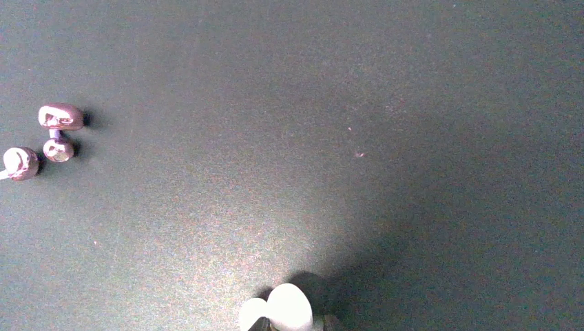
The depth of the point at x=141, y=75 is fourteen centimetres.
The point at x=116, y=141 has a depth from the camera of fourteen centimetres.
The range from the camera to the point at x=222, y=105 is thirteen centimetres.
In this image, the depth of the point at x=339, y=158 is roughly eleven centimetres.
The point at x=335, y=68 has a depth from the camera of eleven centimetres.
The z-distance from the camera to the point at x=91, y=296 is fifteen centimetres.
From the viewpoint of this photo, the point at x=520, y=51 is nine centimetres away.
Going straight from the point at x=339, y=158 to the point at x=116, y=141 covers eleven centimetres.
